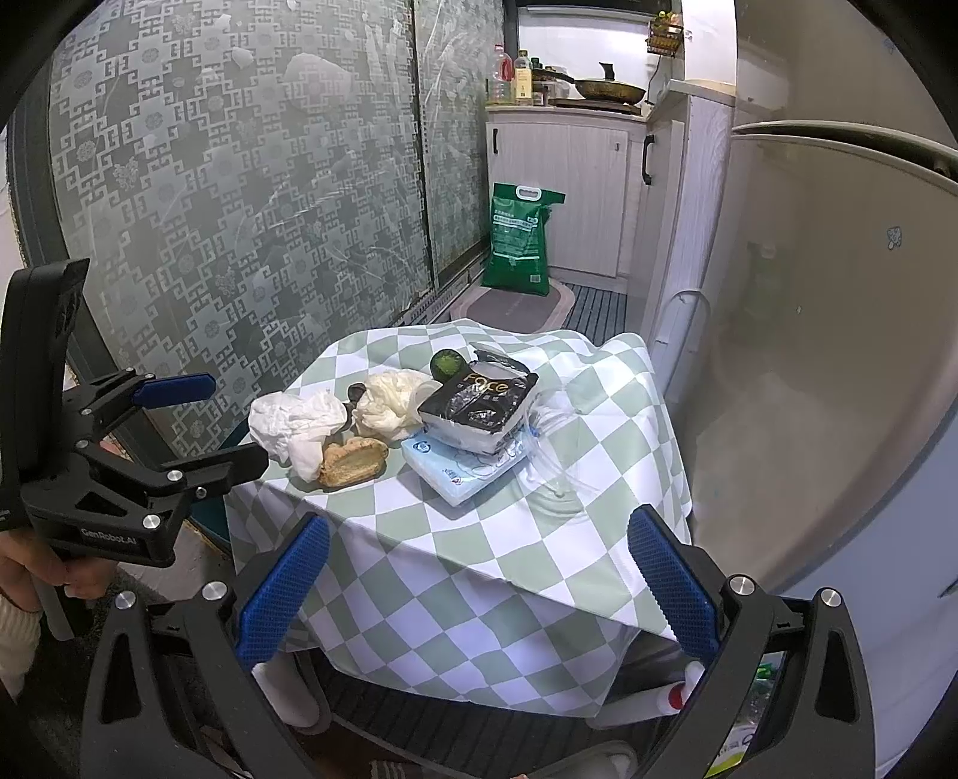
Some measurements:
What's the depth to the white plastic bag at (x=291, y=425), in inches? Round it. I'd estimate 9 in.
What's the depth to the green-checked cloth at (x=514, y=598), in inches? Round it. I'd estimate 6 in.
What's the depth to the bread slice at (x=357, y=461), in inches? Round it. I'd estimate 9 in.
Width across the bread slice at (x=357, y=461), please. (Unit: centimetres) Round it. Approximately 3 cm.
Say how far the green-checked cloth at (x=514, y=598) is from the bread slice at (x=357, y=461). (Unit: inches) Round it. Approximately 5 in.
